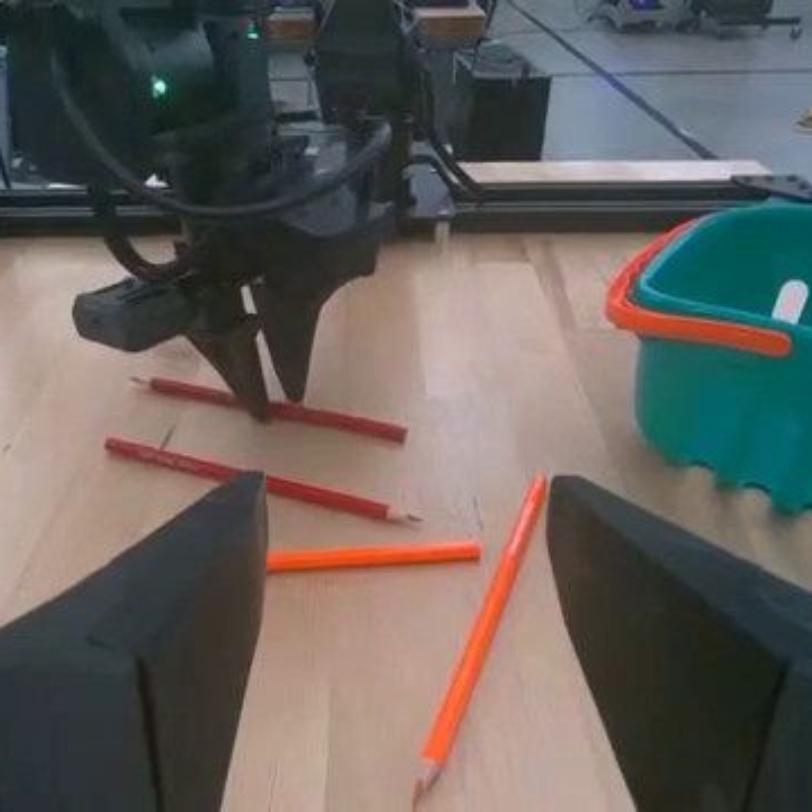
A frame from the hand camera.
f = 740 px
how much further does the gripper need to advance to be level with the teal basket near <777, 371>
About 0.190 metres.
Please report the distance between the fingertips and the orange pencil near <486, 623>.
About 0.207 metres.
lateral delta fingertips to the red stick near <289, 488>
0.036 metres left.
Forward distance along the tool axis, fingertips to the red stick near <289, 488>?
About 0.233 metres.
How should I move, left or right, to get my gripper in line with the teal basket near <777, 371>?
Right.
